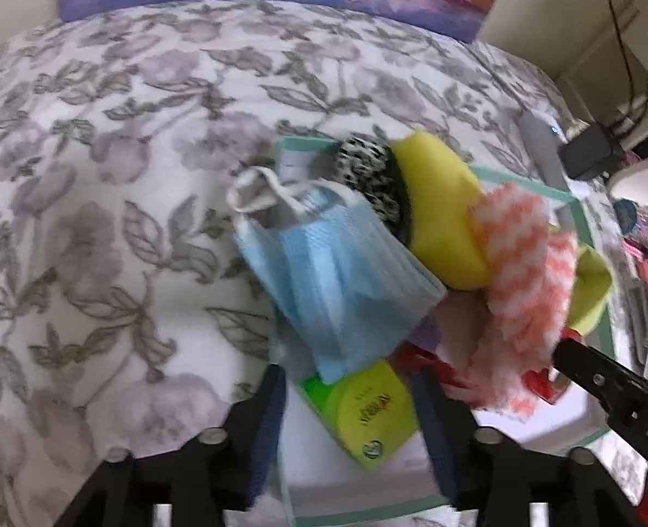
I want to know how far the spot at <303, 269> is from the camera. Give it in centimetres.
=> 14.4 centimetres
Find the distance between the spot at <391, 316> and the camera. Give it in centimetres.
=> 15.9 centimetres
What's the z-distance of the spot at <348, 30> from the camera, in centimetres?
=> 32.0 centimetres
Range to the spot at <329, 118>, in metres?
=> 0.262 metres
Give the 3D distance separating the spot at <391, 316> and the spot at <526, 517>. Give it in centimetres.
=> 12.0 centimetres
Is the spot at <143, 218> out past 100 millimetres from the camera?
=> yes
